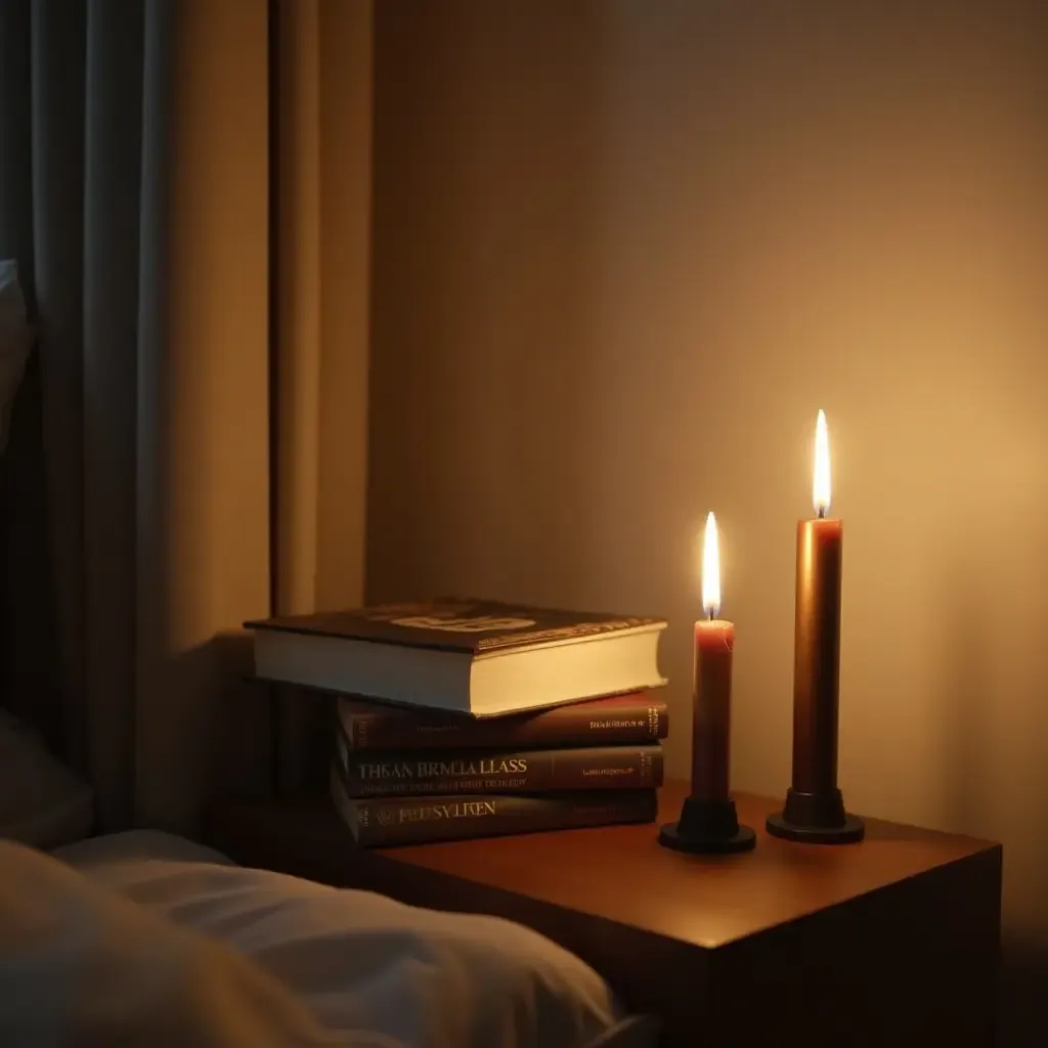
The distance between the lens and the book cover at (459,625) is 128 centimetres.
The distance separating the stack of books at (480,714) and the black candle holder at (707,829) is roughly 15 centimetres.
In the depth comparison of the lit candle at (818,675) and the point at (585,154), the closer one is the lit candle at (818,675).
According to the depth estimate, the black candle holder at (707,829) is 115 centimetres from the camera.
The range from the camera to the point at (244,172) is 140 centimetres.
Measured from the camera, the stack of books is 118 centimetres away.
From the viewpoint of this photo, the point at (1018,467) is 121 centimetres away.
